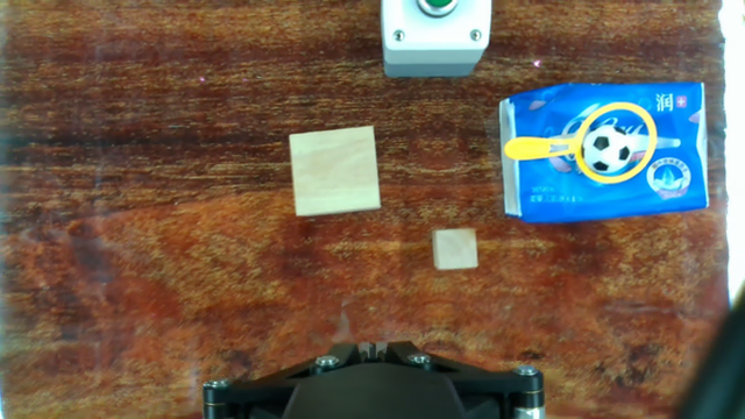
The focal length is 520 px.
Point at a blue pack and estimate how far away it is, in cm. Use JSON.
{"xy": [552, 196], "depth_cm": 40.1}
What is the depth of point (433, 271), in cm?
43.7
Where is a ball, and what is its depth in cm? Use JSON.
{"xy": [607, 144], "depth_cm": 38.0}
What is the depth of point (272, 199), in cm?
43.7
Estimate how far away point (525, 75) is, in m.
0.438
